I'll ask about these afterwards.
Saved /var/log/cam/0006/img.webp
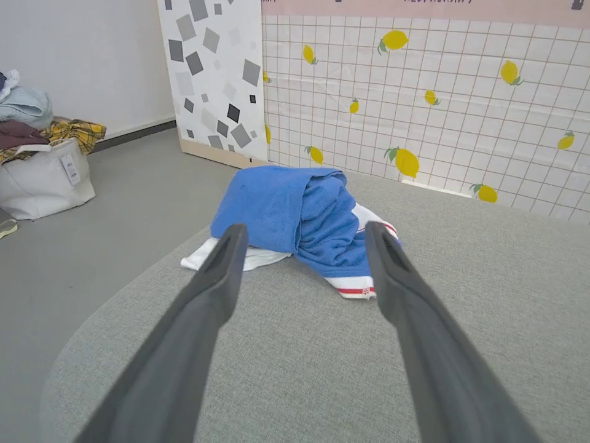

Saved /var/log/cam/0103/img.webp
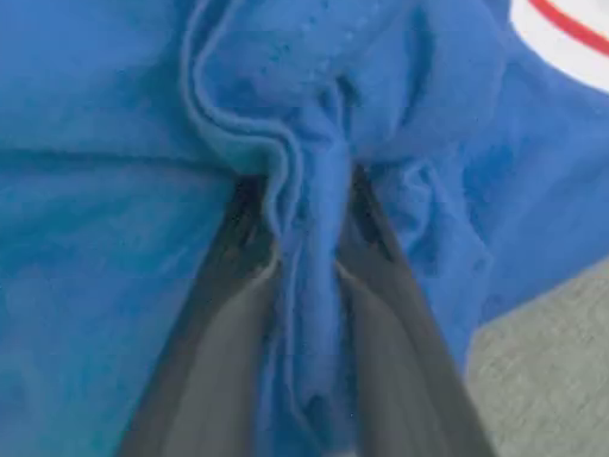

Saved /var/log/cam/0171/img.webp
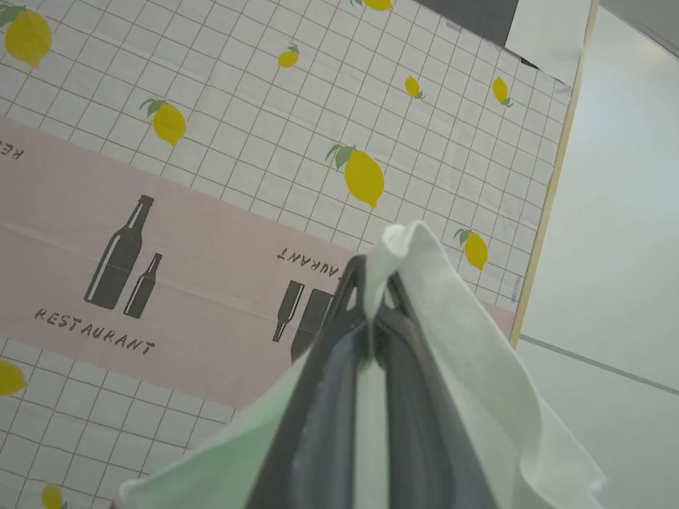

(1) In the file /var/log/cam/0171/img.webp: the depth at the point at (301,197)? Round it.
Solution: 52 cm.
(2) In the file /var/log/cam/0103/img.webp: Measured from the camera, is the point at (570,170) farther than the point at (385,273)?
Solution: Yes.
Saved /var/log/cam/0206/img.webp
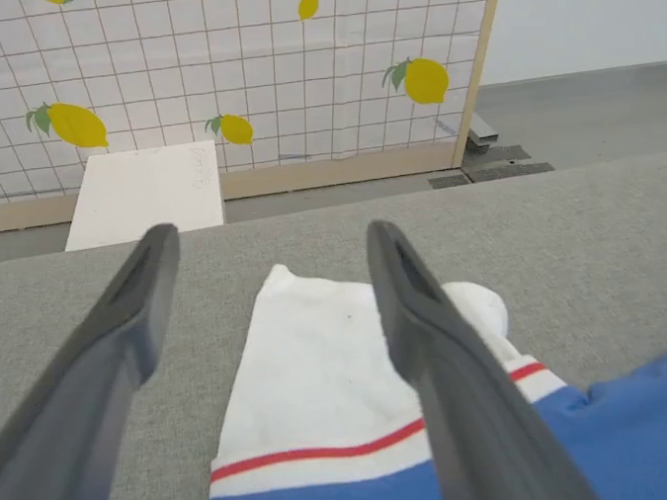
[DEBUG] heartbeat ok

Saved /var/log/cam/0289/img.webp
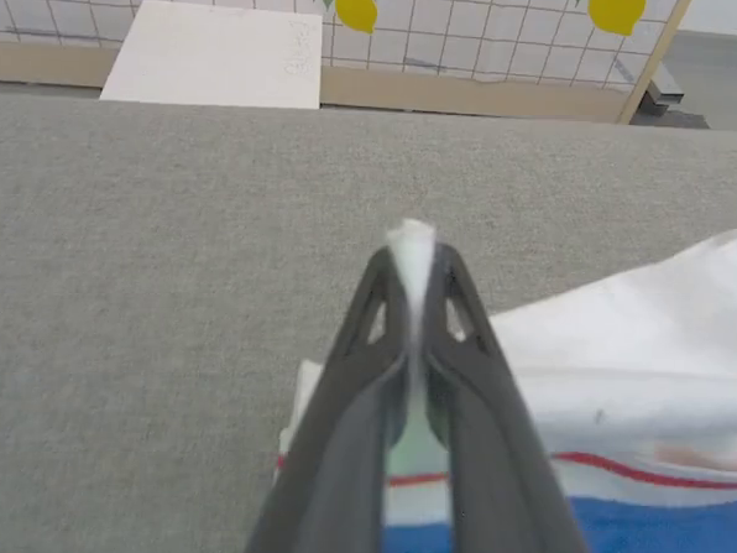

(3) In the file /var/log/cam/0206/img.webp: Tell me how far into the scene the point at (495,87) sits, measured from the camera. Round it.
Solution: 111 cm.
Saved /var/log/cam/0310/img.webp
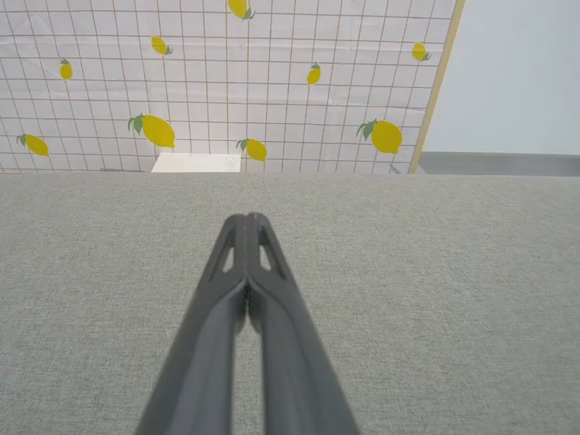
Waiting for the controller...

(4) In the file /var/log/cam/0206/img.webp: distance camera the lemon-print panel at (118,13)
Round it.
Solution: 61 cm.
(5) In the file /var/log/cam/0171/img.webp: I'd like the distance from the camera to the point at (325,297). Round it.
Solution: 52 cm.
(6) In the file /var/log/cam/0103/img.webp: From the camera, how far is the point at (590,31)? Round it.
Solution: 16 cm.
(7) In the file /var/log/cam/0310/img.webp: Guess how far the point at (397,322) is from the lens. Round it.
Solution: 27 cm.
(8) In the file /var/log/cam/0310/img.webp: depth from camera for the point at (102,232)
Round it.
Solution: 32 cm.
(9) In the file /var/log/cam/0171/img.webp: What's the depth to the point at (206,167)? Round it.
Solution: 49 cm.
